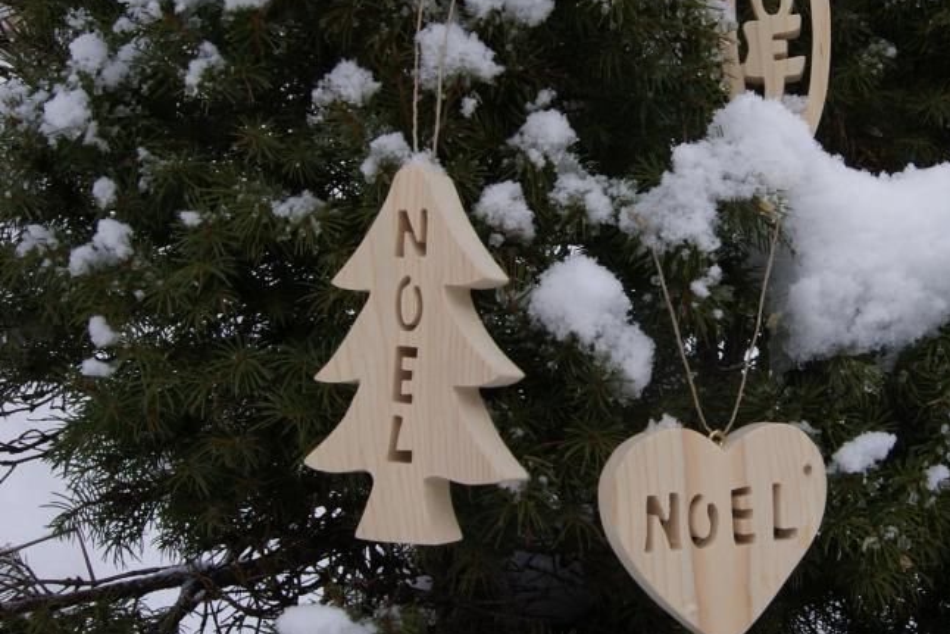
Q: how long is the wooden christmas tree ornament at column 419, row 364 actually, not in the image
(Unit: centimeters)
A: About 11.6 centimeters, I think.
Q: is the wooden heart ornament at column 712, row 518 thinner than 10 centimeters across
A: yes
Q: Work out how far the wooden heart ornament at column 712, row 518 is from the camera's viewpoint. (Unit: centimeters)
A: Roughly 59.9 centimeters.
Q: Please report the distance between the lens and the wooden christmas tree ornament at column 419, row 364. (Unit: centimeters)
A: It's 58.2 centimeters away.
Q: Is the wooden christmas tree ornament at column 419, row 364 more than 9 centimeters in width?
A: no
